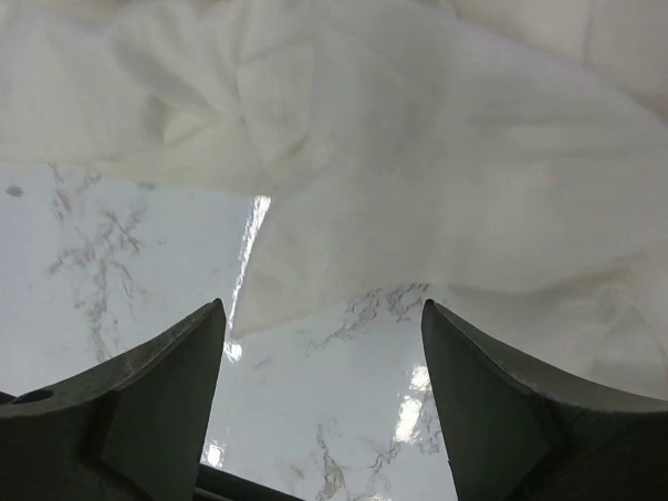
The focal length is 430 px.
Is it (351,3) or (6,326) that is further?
(6,326)

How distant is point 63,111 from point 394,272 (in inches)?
8.49

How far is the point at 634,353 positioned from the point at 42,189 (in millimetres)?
352

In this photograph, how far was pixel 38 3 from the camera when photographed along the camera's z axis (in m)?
0.248

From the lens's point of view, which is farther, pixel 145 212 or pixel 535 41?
pixel 145 212

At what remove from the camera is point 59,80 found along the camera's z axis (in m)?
0.249

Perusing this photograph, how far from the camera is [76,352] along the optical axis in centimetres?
27.6

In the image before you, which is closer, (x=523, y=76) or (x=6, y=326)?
(x=523, y=76)

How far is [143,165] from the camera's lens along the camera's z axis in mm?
252

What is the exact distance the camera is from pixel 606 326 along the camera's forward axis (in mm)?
224

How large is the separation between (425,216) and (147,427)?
17.7cm

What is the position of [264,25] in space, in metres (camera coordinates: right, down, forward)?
(-0.037, -0.120, 0.229)

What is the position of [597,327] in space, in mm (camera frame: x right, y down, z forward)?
(137, 40, 224)

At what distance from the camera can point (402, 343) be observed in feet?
0.793

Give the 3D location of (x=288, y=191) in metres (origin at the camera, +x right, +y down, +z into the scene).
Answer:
(-0.025, -0.033, 0.240)

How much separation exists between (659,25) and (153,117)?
0.258 meters

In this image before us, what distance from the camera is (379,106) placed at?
0.741 feet

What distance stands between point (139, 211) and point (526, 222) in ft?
0.716

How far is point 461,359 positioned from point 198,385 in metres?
0.071

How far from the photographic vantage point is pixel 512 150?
21.9cm

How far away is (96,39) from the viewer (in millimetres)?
232

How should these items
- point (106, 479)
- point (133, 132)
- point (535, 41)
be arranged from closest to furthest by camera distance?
point (106, 479)
point (535, 41)
point (133, 132)

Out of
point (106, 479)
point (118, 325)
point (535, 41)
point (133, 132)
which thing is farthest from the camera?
point (118, 325)
